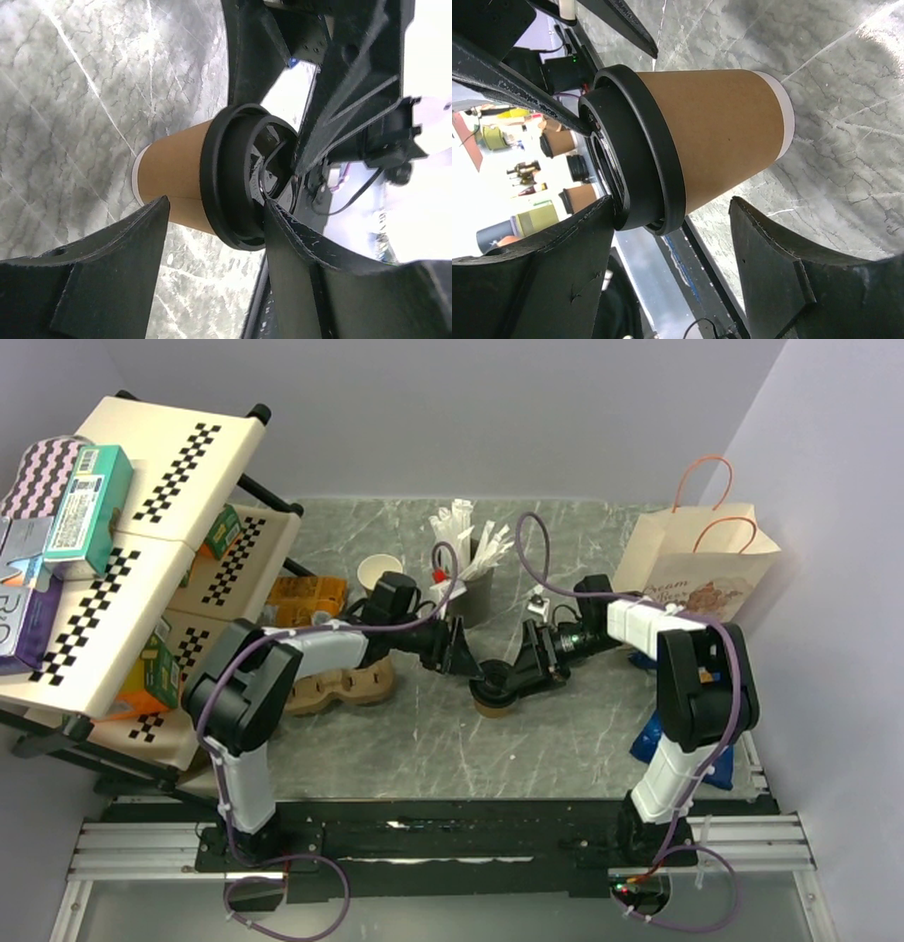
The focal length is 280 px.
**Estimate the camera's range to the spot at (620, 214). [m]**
0.130

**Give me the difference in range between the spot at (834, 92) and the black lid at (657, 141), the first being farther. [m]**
0.029

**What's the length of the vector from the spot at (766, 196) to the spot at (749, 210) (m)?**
0.088

